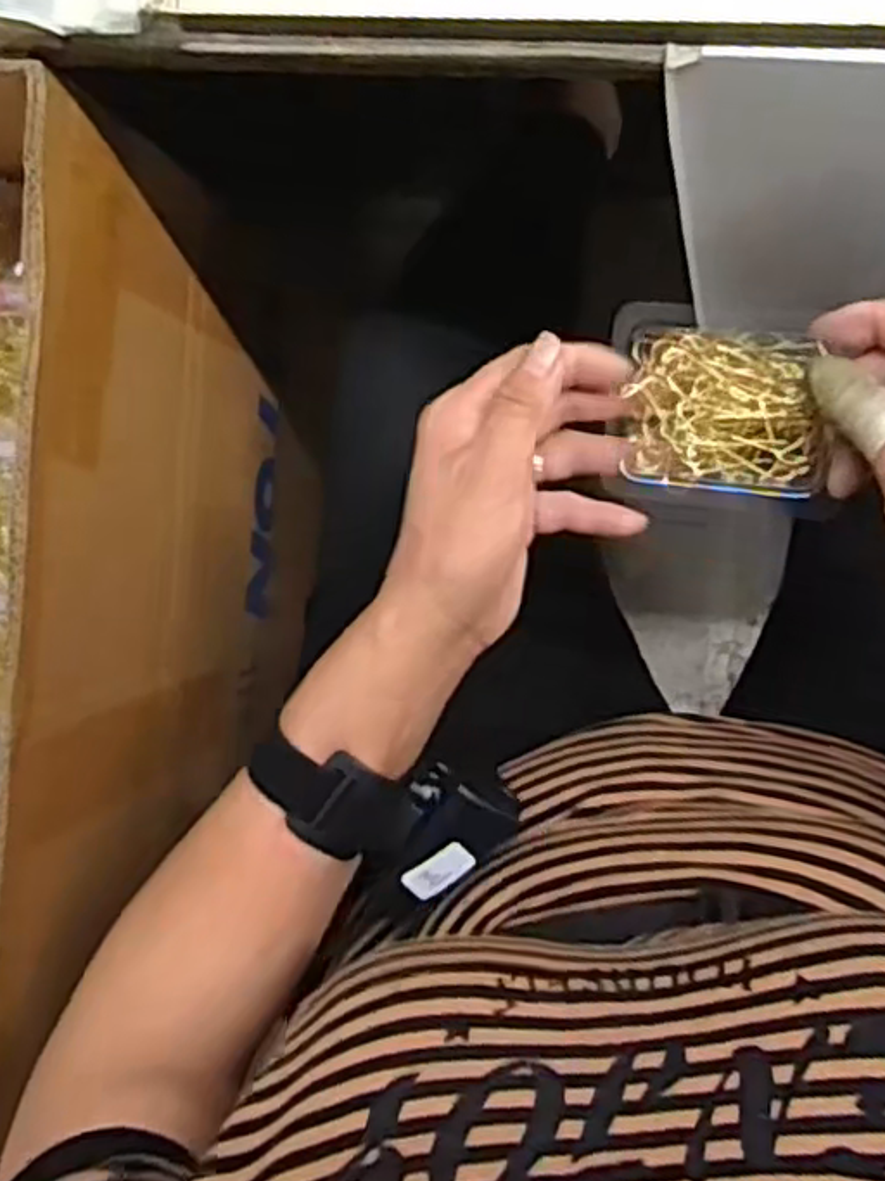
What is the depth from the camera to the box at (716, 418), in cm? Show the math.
Opposite edges: (622, 465), (846, 465)
Physical size parallel to the image plane ≈ 8.7 cm
Size in pixels = 846 - 622 = 224 px
Focal length ≈ 1040 px
Depth = focal length · physical size / size in pixels = 1040 · 8.7 / 224 = 40.4 cm
